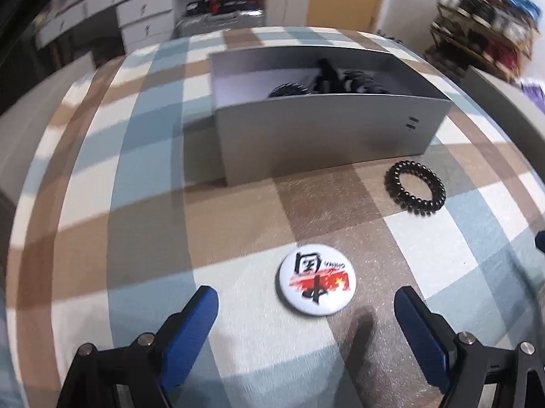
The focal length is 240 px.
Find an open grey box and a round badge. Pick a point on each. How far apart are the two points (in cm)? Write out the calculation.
Open grey box: at (325, 139), depth ~ 15.1 cm
Round badge: at (317, 278), depth ~ 12.9 cm
Gap across the image ~ 8.6 cm
Depth gap = 15.1 - 12.9 = 2.2 cm
Straight-line distance = sqrt(gap across the image**2 + depth gap**2) = sqrt(8.6**2 + 2.2**2) = 8.9 cm
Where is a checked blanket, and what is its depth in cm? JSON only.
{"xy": [109, 232], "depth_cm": 12.9}
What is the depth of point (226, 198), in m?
0.155
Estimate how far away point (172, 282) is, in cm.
12.2
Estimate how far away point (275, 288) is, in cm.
13.0
